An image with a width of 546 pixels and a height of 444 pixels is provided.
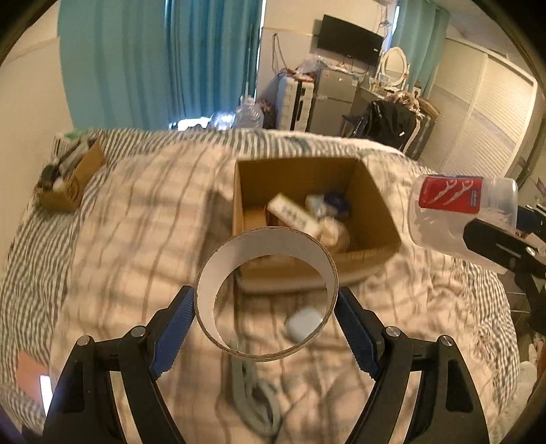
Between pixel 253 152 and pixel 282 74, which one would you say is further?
pixel 282 74

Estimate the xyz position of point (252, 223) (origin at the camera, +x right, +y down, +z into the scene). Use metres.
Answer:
(-0.029, -0.014, 0.387)

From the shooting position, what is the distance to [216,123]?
1.84m

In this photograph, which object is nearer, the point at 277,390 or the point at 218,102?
the point at 277,390

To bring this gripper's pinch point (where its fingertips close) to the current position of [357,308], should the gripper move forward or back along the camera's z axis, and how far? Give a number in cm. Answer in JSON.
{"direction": "back", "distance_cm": 4.2}

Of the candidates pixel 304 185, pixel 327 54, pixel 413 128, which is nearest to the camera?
pixel 304 185

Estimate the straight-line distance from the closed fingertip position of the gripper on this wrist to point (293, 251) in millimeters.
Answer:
30

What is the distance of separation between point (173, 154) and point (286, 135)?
1.366 feet

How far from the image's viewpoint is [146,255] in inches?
9.69

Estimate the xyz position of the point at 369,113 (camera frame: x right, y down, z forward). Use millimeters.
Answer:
(744, -860, 1241)

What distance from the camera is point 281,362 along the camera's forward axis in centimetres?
23.8

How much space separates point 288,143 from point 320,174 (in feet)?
0.84

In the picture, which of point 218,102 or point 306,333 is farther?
point 218,102

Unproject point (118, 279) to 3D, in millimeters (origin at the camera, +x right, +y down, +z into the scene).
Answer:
(-188, 60, 208)

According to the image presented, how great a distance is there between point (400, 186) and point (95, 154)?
82.5cm

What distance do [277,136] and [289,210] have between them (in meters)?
0.42

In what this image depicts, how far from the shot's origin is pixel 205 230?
0.32 metres

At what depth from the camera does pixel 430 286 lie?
0.31m

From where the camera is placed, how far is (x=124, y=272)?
0.712ft

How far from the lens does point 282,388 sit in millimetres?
211

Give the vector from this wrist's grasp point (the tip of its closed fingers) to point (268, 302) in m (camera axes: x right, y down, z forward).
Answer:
(-0.001, 0.071, 0.169)

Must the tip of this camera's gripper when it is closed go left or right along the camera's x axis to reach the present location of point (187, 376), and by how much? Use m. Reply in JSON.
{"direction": "left", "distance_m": 0.085}

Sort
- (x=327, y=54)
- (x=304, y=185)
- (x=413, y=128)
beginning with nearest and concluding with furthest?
(x=304, y=185) < (x=413, y=128) < (x=327, y=54)

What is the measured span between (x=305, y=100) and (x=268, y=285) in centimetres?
197.4

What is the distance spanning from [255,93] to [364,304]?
90.68 inches

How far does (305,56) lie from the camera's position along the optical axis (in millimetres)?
1650

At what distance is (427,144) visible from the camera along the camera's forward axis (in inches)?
81.48
